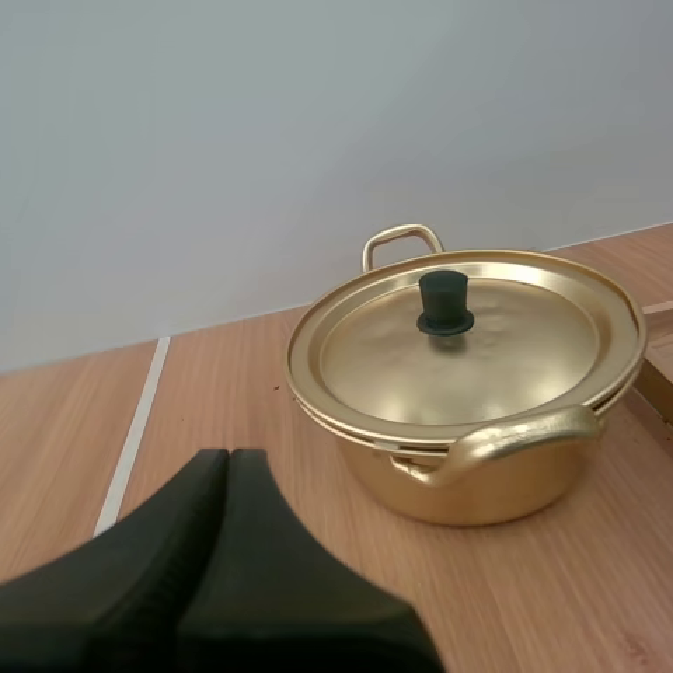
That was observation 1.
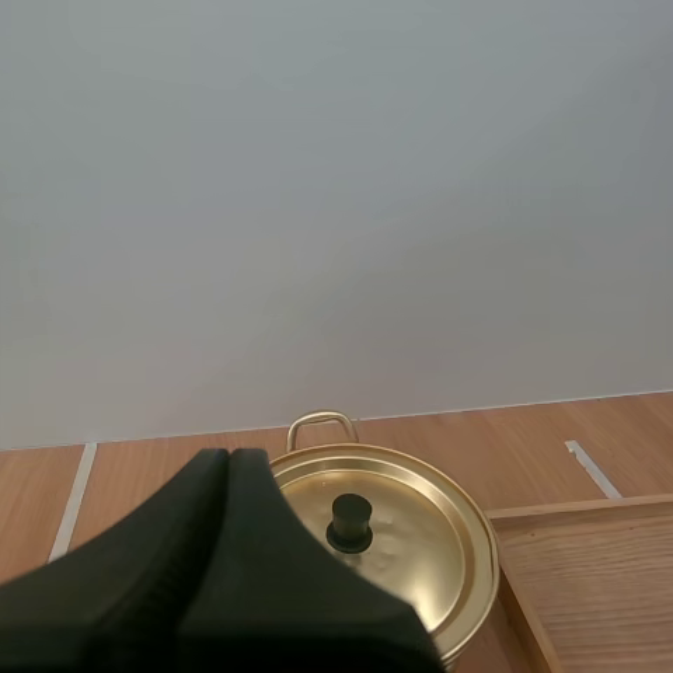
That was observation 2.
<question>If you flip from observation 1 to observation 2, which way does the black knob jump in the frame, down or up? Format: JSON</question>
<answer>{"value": "down"}</answer>
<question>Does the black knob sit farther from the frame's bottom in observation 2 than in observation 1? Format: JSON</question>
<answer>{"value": "no"}</answer>
